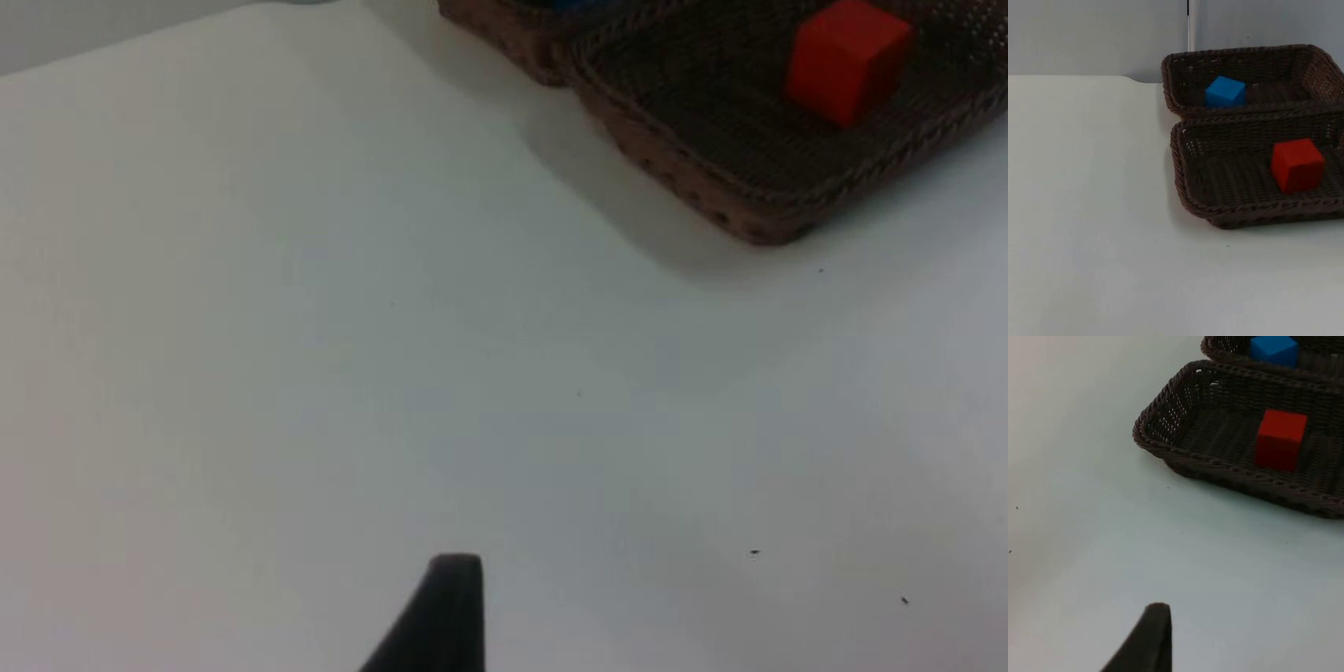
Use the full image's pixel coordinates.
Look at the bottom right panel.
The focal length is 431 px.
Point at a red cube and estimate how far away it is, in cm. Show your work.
Position in the image: (1280, 438)
Opposite edges: (1272, 469), (1285, 412)
Apparent span = sqrt((1285 - 1272)^2 + (469 - 412)^2) = 58 px
True span ≈ 6.8 cm
Depth = focal length * true span / apparent span = 431 * 6.8 / 58 = 50.5 cm
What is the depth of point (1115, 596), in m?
0.435
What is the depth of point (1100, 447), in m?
0.583
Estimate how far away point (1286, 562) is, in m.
0.454
